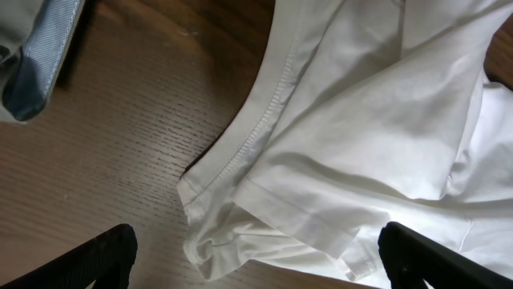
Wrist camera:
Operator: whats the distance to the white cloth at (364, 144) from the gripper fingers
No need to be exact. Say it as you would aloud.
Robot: twelve centimetres
